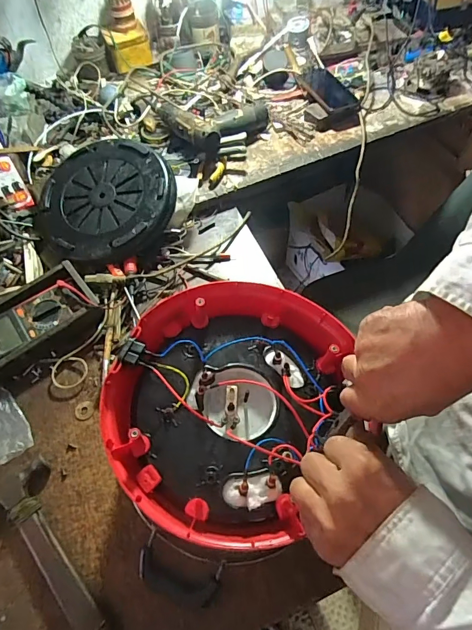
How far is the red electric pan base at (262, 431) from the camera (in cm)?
40.8
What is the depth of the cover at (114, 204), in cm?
72.5
